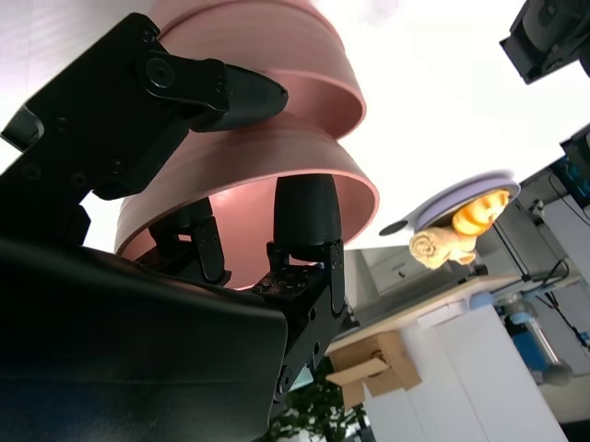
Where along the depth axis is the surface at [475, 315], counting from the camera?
It's about 167.4 cm away.
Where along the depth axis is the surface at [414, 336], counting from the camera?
It's about 188.5 cm away.
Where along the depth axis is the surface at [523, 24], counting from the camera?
It's about 14.8 cm away.
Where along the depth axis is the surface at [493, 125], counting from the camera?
It's about 43.6 cm away.
